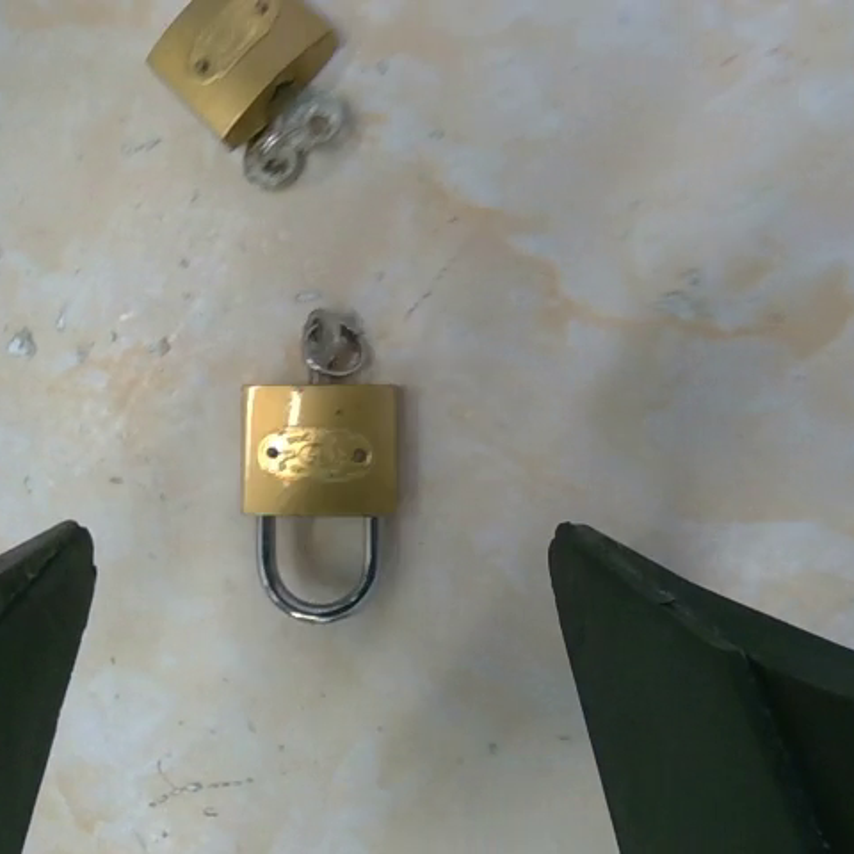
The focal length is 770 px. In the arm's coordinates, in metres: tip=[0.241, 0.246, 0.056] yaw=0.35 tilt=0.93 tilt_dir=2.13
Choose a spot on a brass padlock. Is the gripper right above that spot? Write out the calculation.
Brass padlock: pixel (322, 426)
Where the gripper would land: (366, 525)
Gap right in the image: about -0.009 m
Gap up in the image: about 0.024 m
Image right, in the arm's axes = (cos(yaw), sin(yaw)) = (cos(0.35), sin(0.35)) = (0.939, 0.343)
Image up, in the arm's axes = (-sin(yaw), cos(yaw)) = (-0.343, 0.939)
Move = gap right * image right + gap up * image up = -0.009 * (0.939, 0.343) + 0.024 * (-0.343, 0.939) = (-0.017, 0.019) m
Target = tip + move = (0.241, 0.246) + (-0.017, 0.019) = (0.224, 0.265) m
Length of the move = sqrt((-0.017)^2 + 0.019^2) = 0.025 m
Lined up (within 0.02 m)? 0.025 >= 0.02, so no
